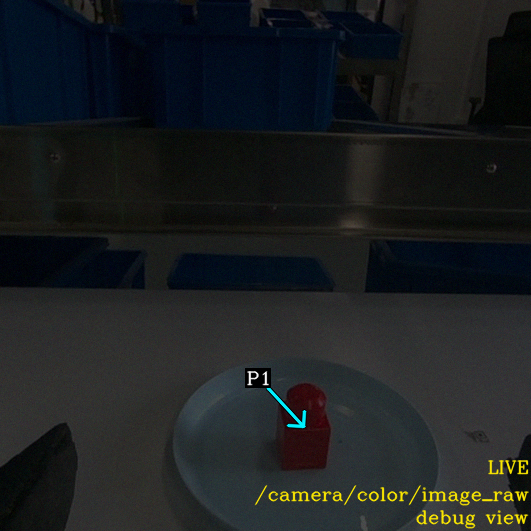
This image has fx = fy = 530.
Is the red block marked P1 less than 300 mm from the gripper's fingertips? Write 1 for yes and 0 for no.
1
